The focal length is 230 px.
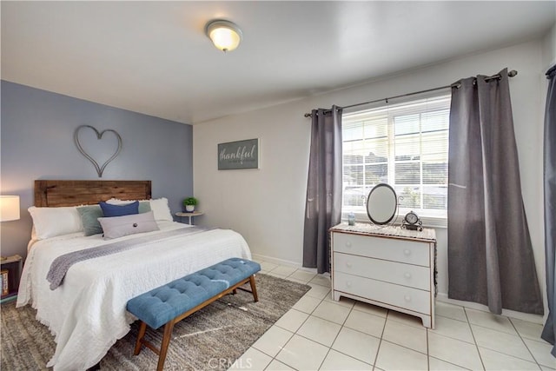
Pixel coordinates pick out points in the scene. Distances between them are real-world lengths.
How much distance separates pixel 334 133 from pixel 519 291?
7.18 feet

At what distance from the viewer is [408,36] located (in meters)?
1.82

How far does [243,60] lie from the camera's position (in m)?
2.12

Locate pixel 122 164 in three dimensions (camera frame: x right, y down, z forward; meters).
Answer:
(-2.35, -0.32, 3.42)

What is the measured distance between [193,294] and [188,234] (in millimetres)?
1052

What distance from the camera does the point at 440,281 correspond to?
225 cm

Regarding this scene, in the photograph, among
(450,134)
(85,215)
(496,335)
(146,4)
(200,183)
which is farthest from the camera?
(200,183)

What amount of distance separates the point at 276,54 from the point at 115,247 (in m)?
2.29

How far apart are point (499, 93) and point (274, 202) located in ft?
8.68

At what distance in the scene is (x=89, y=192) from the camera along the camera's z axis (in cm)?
305

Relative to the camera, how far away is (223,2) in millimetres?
1437

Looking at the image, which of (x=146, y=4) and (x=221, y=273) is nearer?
(x=146, y=4)

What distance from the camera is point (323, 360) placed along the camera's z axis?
1.55m

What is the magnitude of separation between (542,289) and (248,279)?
2482mm

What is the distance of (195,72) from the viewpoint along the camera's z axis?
2348 millimetres

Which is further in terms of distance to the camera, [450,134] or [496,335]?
[450,134]

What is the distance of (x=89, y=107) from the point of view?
10.1 feet

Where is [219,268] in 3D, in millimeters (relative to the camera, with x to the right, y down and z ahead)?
(-552, 785, 2131)

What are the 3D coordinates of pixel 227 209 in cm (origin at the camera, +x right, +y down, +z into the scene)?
(-88, 42, 393)

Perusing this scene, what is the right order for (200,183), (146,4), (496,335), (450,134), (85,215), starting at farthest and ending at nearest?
(200,183)
(85,215)
(450,134)
(496,335)
(146,4)

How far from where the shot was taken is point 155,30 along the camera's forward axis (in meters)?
1.70

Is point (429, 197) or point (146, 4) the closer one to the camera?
point (146, 4)

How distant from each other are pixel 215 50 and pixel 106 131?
232 centimetres
